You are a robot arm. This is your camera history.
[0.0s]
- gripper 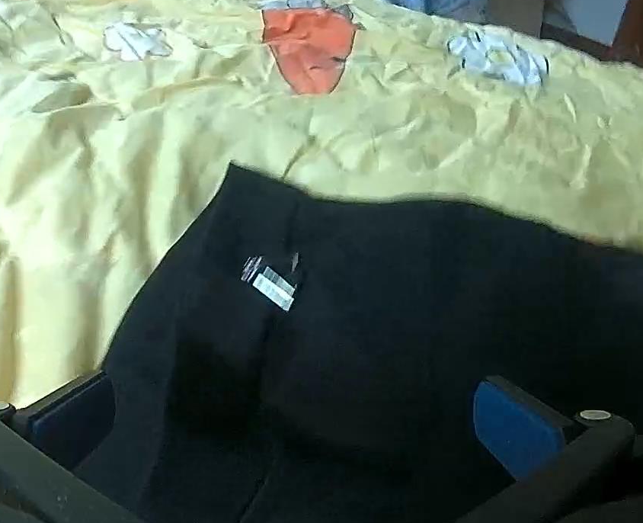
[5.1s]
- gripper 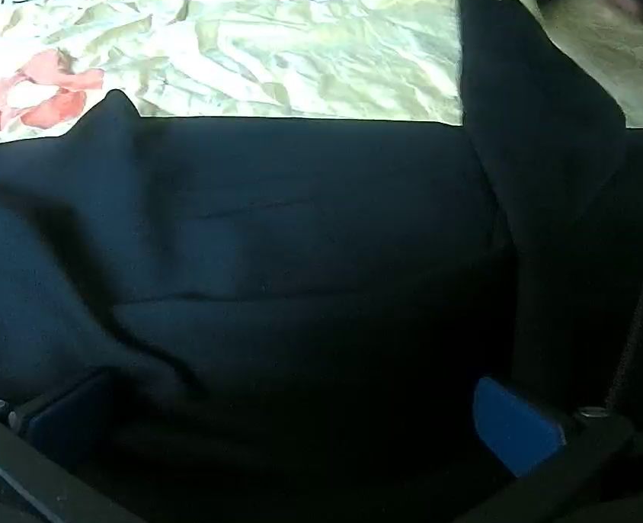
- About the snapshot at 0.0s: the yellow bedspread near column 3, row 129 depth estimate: 33 centimeters
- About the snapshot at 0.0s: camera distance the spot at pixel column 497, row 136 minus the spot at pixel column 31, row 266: 15 centimeters
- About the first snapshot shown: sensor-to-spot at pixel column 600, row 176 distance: 39 centimeters
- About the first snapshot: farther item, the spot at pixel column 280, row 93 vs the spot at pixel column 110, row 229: the spot at pixel column 280, row 93
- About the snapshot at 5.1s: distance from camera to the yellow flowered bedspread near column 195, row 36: 37 centimeters
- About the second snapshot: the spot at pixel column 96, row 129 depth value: 23 centimeters
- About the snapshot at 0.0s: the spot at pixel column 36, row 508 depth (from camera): 7 centimeters
